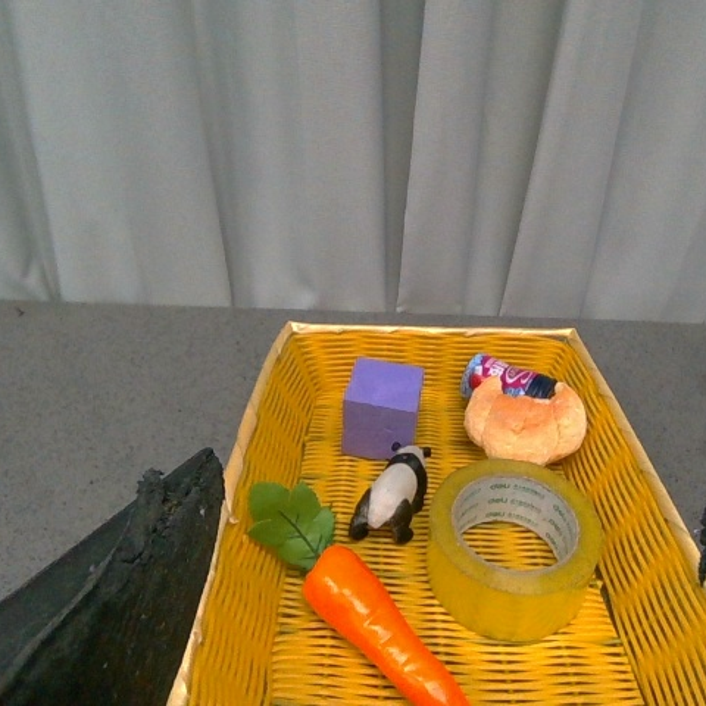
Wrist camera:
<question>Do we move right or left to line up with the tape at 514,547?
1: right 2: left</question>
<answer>1</answer>
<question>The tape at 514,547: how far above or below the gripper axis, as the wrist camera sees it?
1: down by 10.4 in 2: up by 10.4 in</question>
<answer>1</answer>
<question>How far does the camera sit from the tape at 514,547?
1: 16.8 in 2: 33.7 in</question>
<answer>1</answer>
